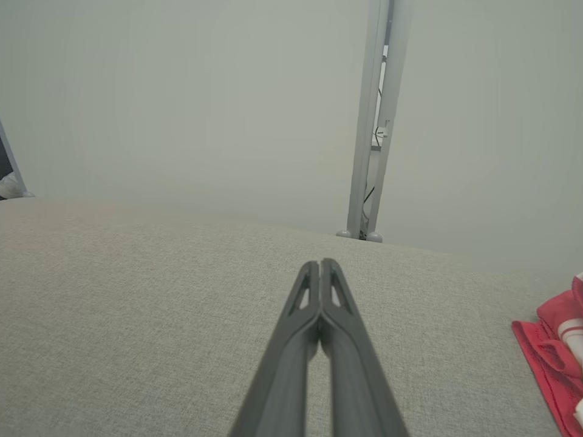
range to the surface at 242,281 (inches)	12.7
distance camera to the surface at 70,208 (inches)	21.4
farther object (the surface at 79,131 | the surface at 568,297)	surface at 79,131
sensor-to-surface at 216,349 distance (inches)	9.4
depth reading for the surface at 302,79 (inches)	24.6
